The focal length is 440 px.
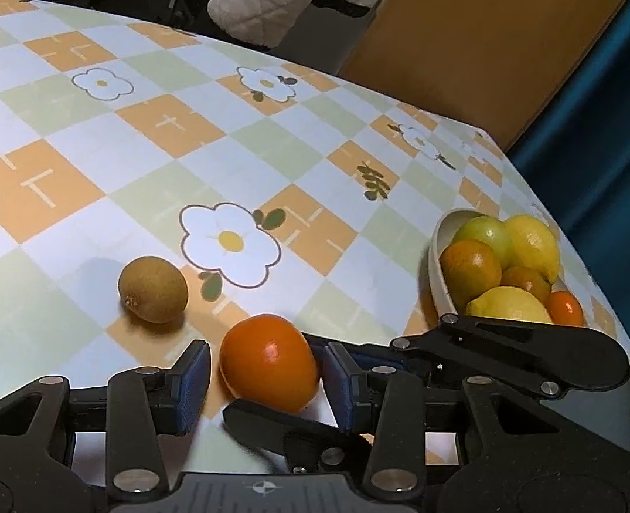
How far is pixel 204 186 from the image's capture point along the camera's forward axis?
24.2 cm

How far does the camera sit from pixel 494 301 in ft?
0.764

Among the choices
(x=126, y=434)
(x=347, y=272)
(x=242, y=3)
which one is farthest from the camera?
(x=242, y=3)

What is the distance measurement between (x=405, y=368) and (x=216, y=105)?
0.235 meters

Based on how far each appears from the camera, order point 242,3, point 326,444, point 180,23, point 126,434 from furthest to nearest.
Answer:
point 180,23, point 242,3, point 326,444, point 126,434

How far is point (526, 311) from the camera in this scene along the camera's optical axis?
0.228 m

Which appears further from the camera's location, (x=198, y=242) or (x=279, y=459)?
(x=198, y=242)

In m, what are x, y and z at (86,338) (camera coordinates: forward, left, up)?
(0.152, 0.088, -0.033)

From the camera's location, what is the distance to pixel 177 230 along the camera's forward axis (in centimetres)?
21.3

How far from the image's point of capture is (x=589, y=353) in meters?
0.153

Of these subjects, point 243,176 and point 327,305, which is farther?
point 243,176

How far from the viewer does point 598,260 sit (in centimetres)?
59.8

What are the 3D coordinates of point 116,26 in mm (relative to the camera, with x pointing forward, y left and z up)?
(318, 169, 202)

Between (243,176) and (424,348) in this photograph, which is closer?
(424,348)

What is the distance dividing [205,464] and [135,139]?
185mm

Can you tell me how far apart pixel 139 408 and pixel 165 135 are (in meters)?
0.209

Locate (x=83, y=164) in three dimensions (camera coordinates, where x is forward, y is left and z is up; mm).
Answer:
(205, 121, 48)

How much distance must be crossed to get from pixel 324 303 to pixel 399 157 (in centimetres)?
22.1

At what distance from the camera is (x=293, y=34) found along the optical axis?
1017mm

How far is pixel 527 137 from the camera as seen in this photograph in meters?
0.682

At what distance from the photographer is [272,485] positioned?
0.201 ft

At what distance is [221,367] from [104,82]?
0.217 meters

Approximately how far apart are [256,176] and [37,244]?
0.478 ft
